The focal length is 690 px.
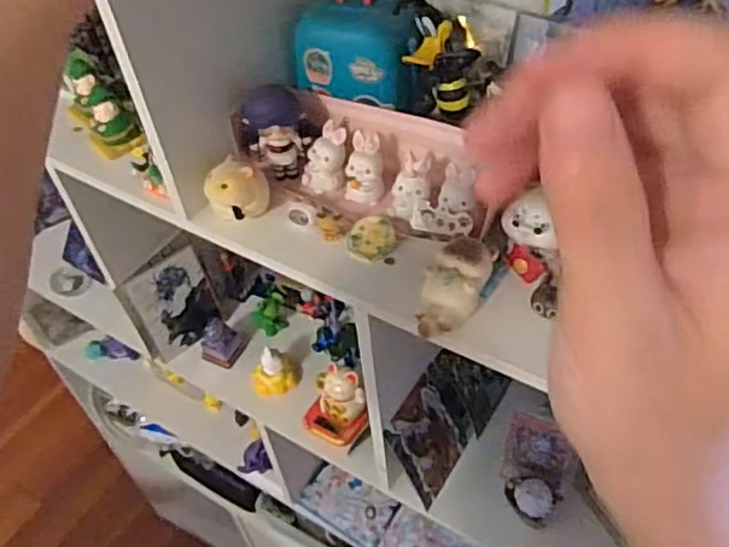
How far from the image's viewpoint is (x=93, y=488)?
189.7cm

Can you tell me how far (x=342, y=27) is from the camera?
0.535 meters

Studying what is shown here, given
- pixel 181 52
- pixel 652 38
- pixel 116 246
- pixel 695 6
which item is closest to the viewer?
pixel 652 38

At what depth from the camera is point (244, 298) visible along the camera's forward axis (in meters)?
0.897

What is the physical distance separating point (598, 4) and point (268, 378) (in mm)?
510

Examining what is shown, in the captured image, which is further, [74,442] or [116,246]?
[74,442]

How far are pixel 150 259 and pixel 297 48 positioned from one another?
322 millimetres

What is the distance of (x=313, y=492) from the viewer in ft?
3.116

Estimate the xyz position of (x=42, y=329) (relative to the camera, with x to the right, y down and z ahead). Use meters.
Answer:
(-0.519, 0.090, 1.129)

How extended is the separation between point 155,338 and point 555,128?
2.384ft

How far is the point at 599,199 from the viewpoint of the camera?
139 millimetres

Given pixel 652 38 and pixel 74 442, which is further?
pixel 74 442

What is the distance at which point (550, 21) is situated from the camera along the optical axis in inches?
19.54

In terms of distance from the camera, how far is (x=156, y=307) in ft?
2.573

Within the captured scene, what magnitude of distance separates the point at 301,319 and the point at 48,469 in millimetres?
1305

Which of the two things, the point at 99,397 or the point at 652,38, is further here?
the point at 99,397

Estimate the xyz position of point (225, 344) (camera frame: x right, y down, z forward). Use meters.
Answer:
(-0.161, 0.083, 0.802)

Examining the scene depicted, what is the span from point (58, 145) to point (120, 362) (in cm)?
57.4

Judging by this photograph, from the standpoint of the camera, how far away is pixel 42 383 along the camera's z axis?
5.916 ft

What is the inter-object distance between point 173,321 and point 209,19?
37.9cm

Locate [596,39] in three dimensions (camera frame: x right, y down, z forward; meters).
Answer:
(0.047, -0.047, 0.137)

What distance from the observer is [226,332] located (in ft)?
2.621

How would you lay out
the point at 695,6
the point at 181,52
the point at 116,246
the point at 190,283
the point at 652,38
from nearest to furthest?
the point at 652,38
the point at 695,6
the point at 181,52
the point at 116,246
the point at 190,283
